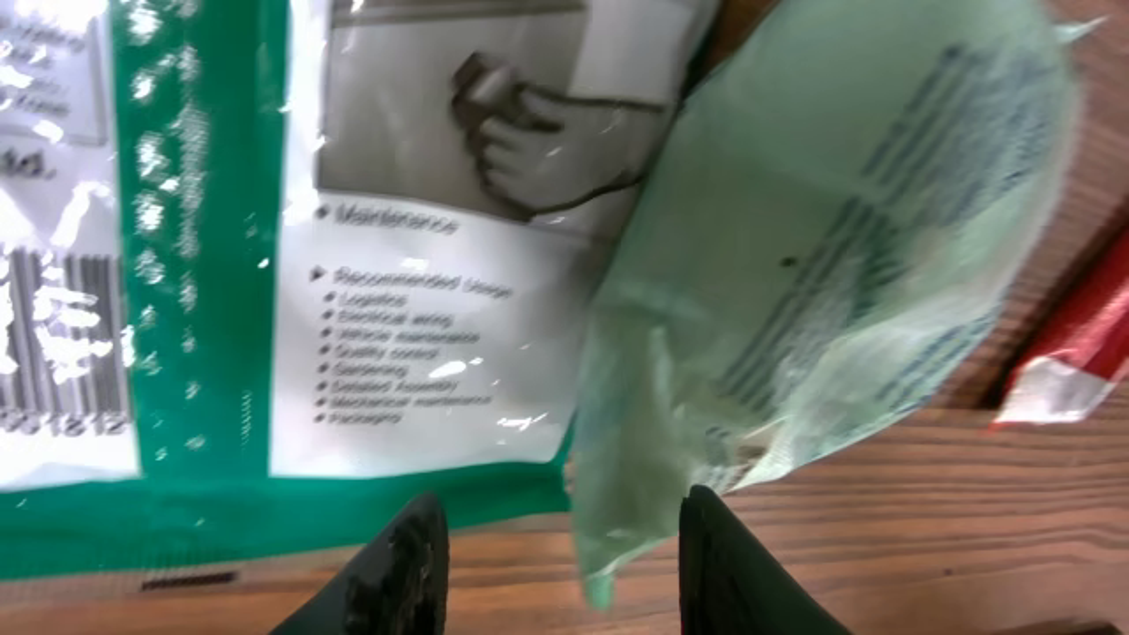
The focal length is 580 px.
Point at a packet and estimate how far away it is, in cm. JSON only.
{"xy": [856, 182], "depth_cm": 7.6}
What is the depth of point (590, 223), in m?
0.096
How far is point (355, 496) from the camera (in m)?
0.116
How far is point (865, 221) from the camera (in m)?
0.078
